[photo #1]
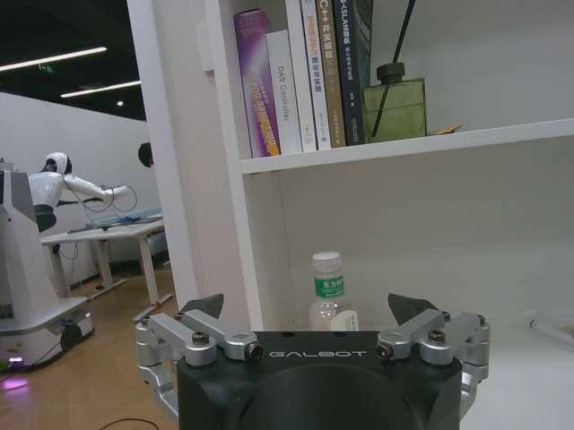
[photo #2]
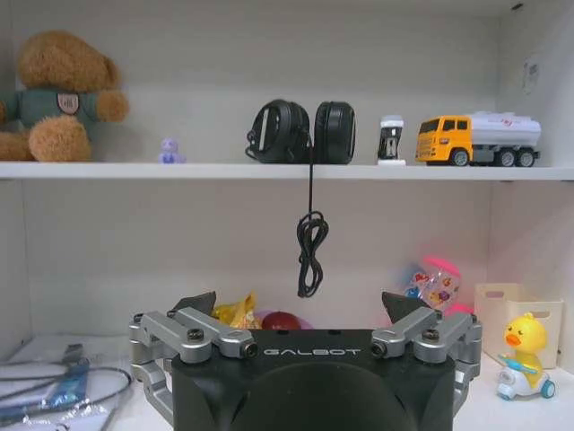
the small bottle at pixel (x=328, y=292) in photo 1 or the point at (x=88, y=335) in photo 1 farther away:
The point at (x=88, y=335) in photo 1.
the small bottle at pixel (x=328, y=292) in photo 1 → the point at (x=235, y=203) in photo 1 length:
17.4 centimeters.
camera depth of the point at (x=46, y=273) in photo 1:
238.7 centimeters.
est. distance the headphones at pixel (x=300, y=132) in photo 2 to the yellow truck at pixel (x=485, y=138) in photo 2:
32.5 centimeters.
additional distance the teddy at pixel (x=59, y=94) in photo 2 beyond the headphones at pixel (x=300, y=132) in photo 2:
8.0 centimeters.
